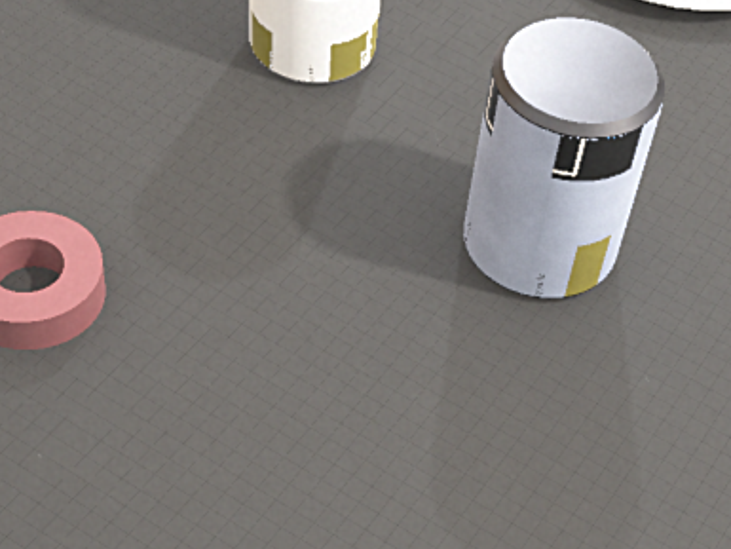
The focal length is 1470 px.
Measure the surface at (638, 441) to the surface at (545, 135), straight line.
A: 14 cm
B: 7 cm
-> A
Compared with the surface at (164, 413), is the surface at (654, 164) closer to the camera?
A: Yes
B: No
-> B
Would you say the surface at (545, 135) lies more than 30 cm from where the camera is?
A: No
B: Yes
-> B
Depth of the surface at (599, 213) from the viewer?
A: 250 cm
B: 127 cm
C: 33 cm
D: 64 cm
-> D
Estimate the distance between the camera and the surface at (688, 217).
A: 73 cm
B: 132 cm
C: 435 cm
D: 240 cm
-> A
